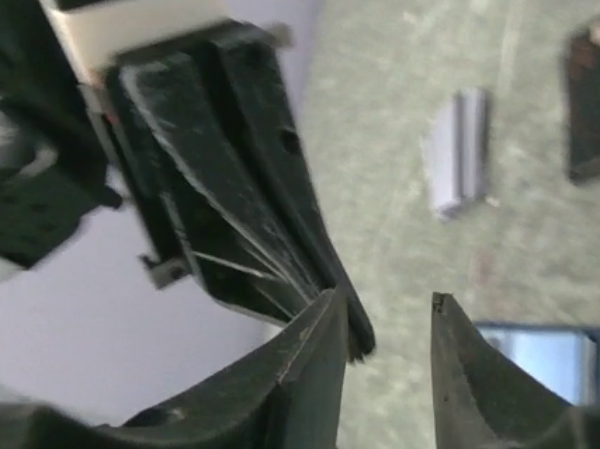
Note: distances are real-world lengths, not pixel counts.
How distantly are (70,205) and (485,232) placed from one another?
25.9cm

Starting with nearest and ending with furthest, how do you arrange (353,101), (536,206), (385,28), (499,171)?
(536,206)
(499,171)
(385,28)
(353,101)

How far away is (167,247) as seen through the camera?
26.7cm

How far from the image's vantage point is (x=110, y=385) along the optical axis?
0.891m

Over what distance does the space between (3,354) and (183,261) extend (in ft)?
2.237

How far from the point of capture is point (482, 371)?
3.46 inches

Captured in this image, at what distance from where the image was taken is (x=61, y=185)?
12.35 inches

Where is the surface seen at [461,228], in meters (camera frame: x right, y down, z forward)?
(0.122, 0.003, 0.448)

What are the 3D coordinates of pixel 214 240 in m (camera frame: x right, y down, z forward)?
(-0.032, 0.006, 0.251)

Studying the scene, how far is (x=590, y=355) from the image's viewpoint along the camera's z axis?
0.292 meters

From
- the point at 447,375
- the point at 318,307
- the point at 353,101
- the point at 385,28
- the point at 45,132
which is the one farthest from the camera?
the point at 353,101

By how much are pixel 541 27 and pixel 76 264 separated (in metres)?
0.681

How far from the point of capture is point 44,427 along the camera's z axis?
0.036 m

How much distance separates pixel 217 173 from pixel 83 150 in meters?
0.129

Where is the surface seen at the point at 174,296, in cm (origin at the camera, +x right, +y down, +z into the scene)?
(-17.1, 10.2, 90.7)

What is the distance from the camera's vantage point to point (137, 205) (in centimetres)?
25.4

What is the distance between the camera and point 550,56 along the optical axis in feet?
1.226

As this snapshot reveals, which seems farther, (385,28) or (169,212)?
(385,28)

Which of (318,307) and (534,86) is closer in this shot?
(318,307)

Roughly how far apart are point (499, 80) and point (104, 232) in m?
0.609

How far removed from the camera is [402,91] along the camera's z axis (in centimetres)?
58.4

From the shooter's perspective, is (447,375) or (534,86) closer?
(447,375)

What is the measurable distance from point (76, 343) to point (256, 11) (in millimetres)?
521
